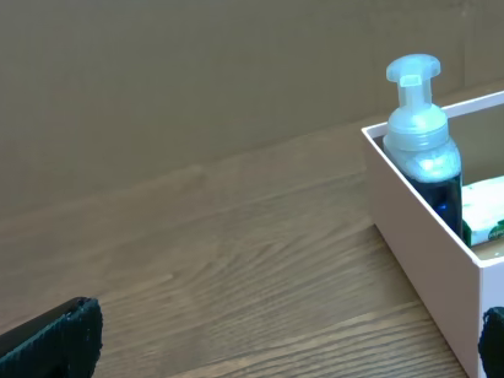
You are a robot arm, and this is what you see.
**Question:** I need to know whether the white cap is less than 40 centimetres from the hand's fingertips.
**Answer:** yep

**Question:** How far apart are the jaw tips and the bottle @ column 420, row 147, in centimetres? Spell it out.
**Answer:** twenty-one centimetres

